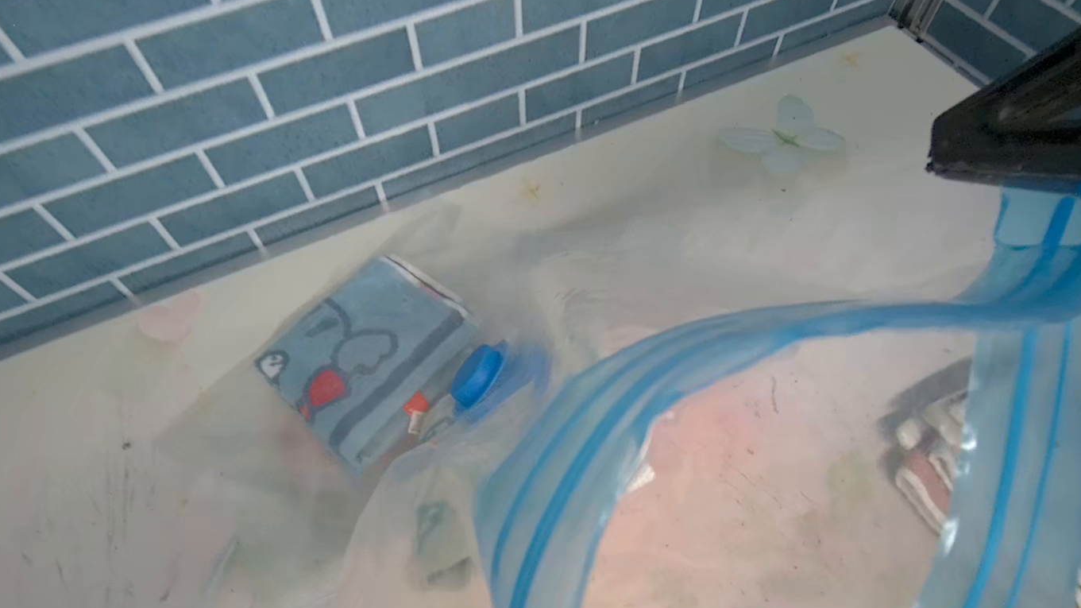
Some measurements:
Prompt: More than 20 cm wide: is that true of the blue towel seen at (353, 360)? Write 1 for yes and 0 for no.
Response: 0

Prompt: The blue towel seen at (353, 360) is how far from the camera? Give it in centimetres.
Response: 42 cm.

